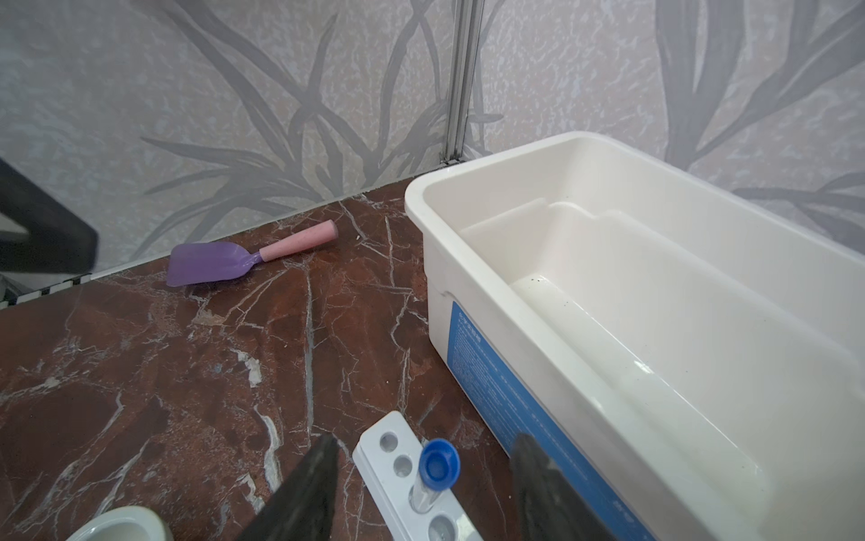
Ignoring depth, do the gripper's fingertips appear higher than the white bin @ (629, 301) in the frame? no
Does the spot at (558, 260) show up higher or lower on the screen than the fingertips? higher
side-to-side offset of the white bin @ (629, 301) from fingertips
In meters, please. 0.225 meters right
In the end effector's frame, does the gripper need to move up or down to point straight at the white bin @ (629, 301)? down
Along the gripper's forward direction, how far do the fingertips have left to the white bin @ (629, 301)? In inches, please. 8.4 inches
